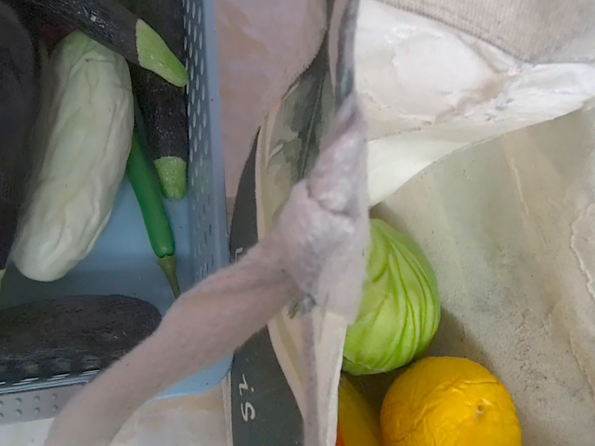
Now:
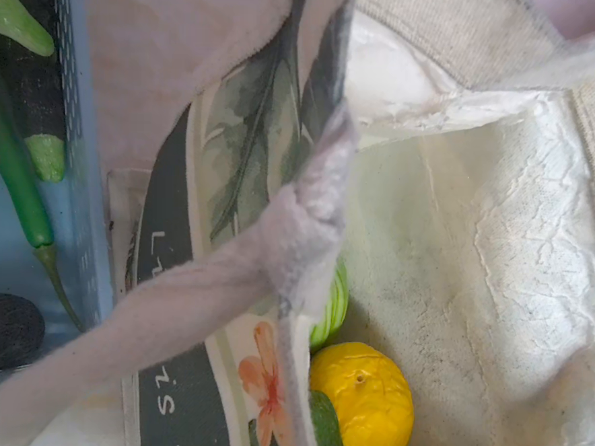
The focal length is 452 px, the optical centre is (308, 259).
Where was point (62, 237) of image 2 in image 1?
[181, 249]
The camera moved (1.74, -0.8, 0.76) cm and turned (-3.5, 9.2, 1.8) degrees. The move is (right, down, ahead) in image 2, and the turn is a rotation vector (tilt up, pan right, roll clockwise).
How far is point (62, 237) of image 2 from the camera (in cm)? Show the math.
In image 1: (181, 249)
Lens distortion: small
Corrected for the turn = (181, 249) rotated by (3.5, -9.2, -1.8) degrees = (97, 225)
Parallax in x = 97 − 62 = 35 px
Pixels from centre = 97 − 308 = -211 px
Depth = (focal length × move right − pixels from centre × move ahead) / parallax = (452 × 1.74 − (-211) × 0.76) / 35 = (786.48 − (-160.36)) / 35 = 946.84 / 35 = 27.1 cm
